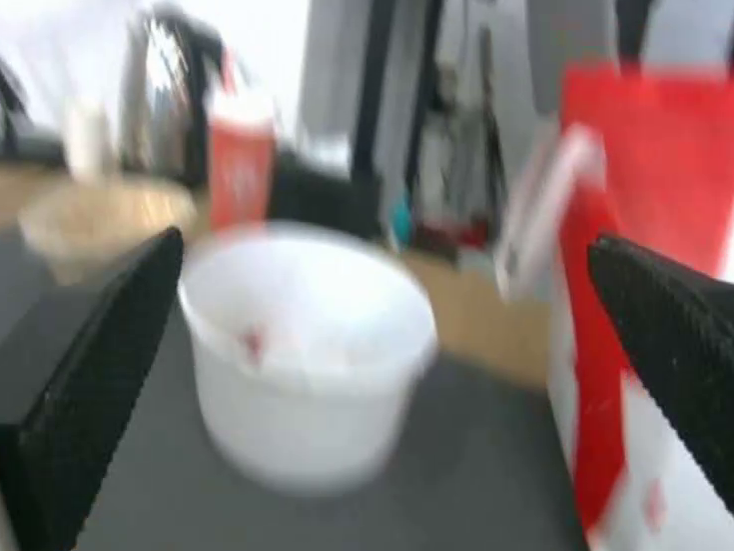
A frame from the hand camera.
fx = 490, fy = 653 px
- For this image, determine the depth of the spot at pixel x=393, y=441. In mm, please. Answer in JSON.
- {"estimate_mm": 464}
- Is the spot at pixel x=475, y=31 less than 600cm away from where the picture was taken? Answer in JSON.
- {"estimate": true}
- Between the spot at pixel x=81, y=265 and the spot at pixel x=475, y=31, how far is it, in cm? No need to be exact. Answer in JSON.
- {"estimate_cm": 270}
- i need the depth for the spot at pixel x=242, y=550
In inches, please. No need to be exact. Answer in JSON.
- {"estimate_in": 13}
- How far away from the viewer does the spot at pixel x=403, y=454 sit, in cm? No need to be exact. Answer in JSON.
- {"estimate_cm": 45}
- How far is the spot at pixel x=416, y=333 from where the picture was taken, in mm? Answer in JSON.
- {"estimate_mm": 459}
